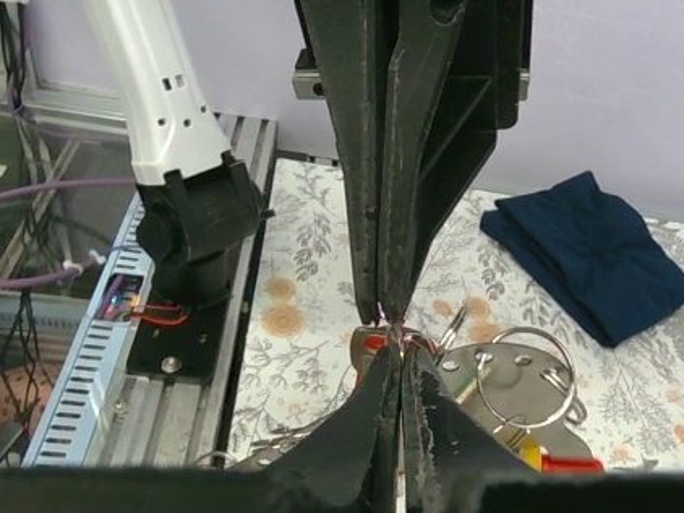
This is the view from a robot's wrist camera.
The distance from the camera to the spot at column 365, row 104 comes out to 6.3 inches.
The segment joining the spot at column 15, row 41 and the spot at column 436, row 38 has a length of 28.8 inches.
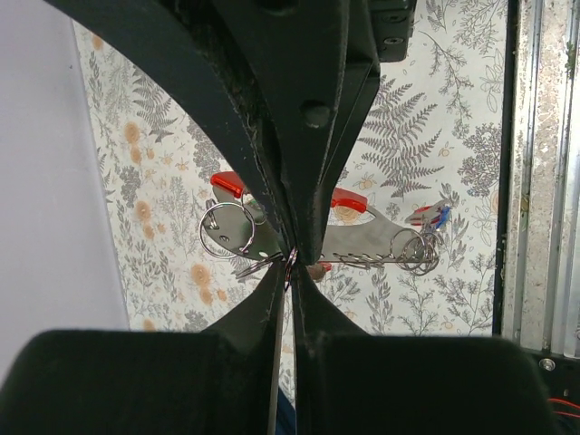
The distance from the camera to the spot at column 117, row 169 comes out to 26.9 inches.
The segment joining the spot at column 117, row 169 and the spot at column 159, row 101 has a length of 7.1 inches.
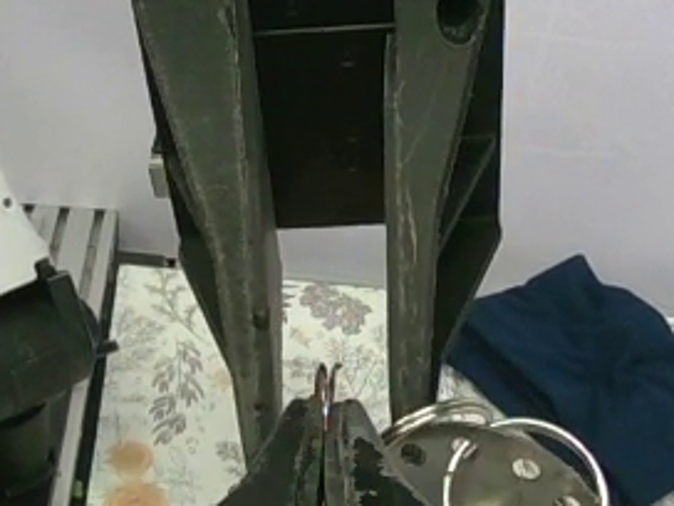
The distance from the camera to the spot at column 638, row 308 comes out to 30.4 inches.
The segment joining the spot at column 638, row 308 and the spot at column 410, row 405 has a length of 25.4 inches.
